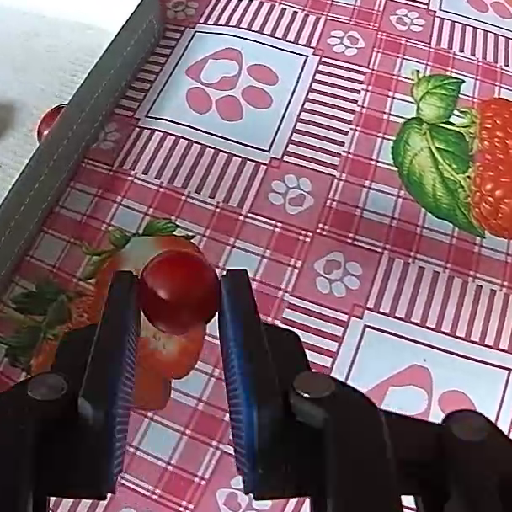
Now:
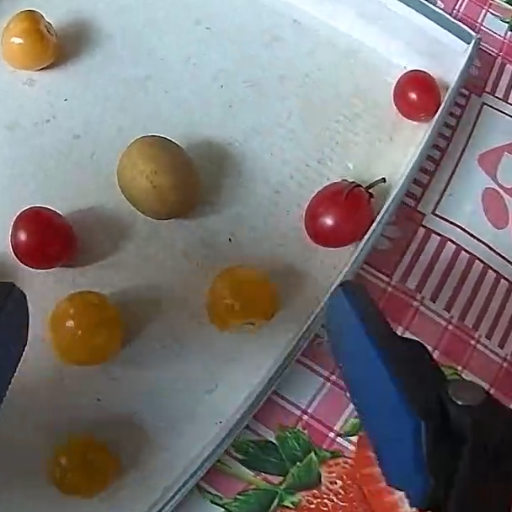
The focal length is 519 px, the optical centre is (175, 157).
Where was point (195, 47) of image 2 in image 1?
out of view
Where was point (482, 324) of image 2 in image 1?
[191, 183]
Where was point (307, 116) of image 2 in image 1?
[53, 77]
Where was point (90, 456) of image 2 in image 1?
out of view
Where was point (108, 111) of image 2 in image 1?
out of view
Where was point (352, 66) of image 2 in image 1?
[87, 36]
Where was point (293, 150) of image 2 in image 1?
[42, 100]
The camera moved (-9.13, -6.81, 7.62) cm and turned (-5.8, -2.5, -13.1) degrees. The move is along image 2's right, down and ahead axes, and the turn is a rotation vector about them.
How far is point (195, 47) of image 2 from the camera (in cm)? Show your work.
Same point in image 1: out of view, so can't triangulate
Estimated depth ≈ 21.7 cm
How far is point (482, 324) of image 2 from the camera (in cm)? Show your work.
Same point in image 1: (191, 183)
Lens distortion: too large to triangulate
Estimated depth ≈ 15.3 cm
